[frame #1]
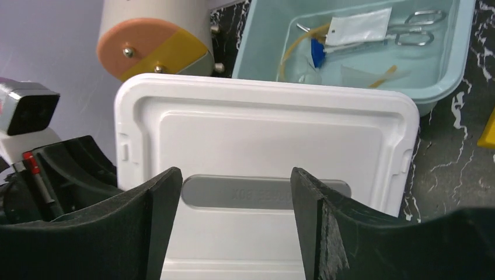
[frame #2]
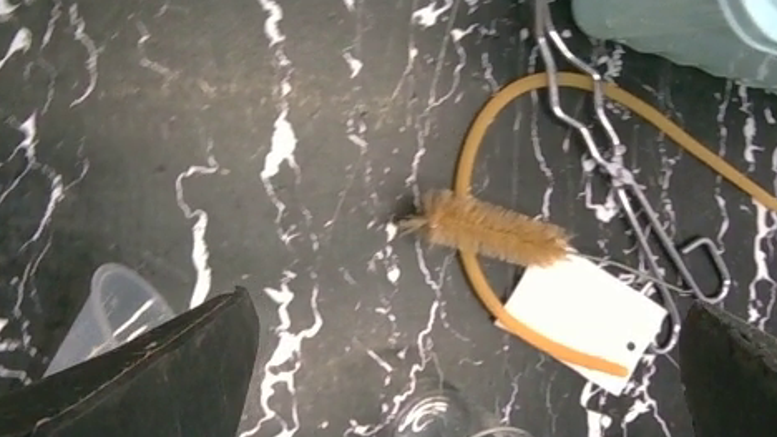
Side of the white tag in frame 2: right.
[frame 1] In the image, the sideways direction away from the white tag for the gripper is left.
